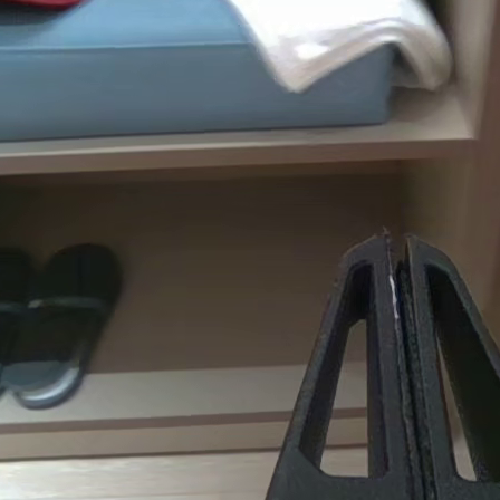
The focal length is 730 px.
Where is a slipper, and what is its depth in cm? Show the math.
Pixel: (78, 279)
Edges: (26, 310), (97, 341)
Apparent size = sqrt((97 - 26)^2 + (341 - 310)^2) = 77 px
Real size: about 10.1 cm
Distance = focal length * real size / apparent size = 730 * 10.1 / 77 = 95.8 cm
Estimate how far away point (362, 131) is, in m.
0.638
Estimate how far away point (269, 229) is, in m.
1.099
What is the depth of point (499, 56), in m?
0.578
